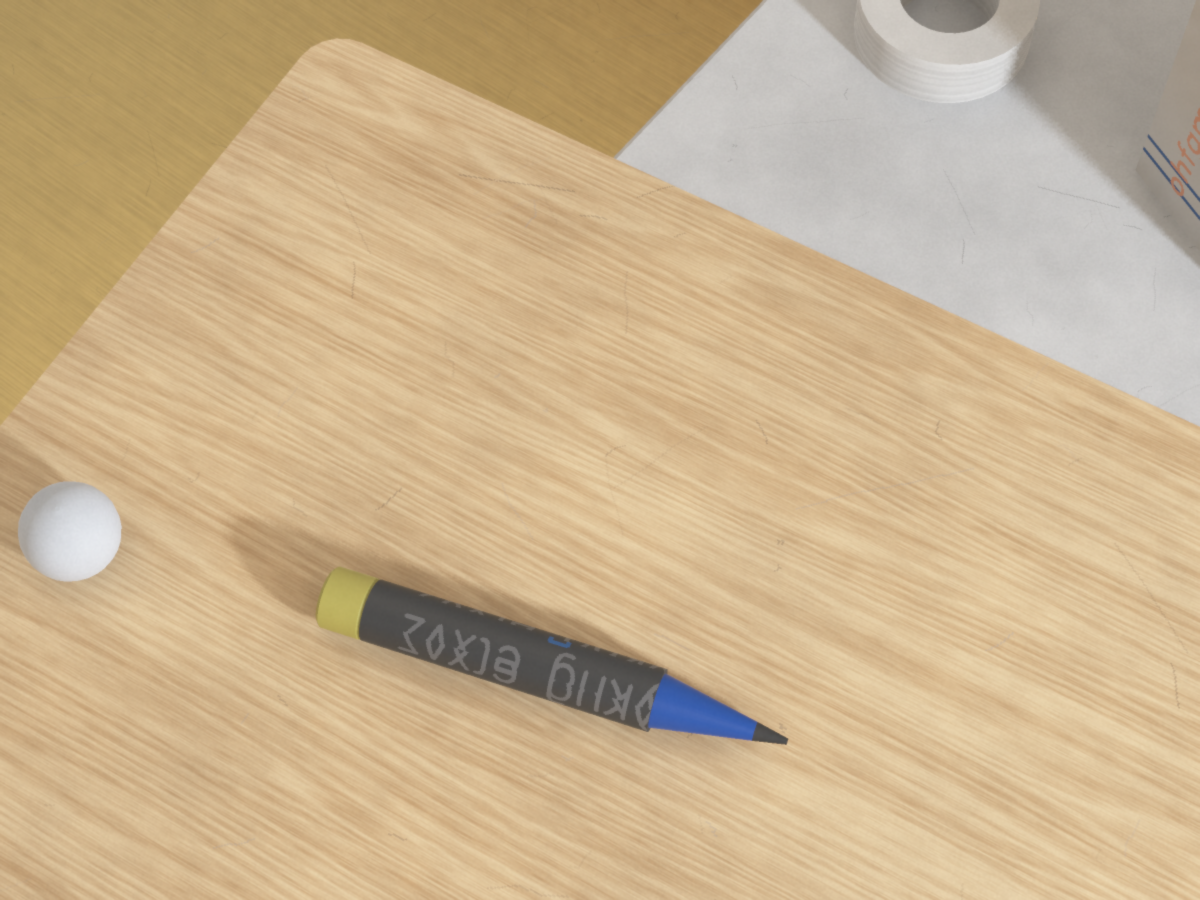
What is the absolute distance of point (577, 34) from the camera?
1.793 metres

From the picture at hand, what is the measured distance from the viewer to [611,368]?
608mm

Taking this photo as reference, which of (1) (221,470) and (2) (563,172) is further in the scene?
(2) (563,172)

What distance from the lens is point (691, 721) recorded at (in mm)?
542

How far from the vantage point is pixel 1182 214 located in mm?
625

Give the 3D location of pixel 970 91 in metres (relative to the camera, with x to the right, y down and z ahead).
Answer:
(0.117, -0.113, 0.650)

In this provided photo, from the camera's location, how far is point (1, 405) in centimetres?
162.3

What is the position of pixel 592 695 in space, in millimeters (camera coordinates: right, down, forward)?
(-2, 65, 543)

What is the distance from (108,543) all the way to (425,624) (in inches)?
3.60

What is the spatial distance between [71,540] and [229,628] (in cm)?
4.9

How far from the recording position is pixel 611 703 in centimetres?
54.3

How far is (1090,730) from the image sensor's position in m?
0.552

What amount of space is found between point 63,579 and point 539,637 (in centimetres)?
13.3

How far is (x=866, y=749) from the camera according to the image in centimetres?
55.1

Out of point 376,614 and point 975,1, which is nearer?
point 376,614

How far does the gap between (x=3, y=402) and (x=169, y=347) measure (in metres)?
1.067

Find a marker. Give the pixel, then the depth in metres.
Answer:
[525, 658], 0.546 metres

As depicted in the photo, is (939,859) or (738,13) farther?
(738,13)
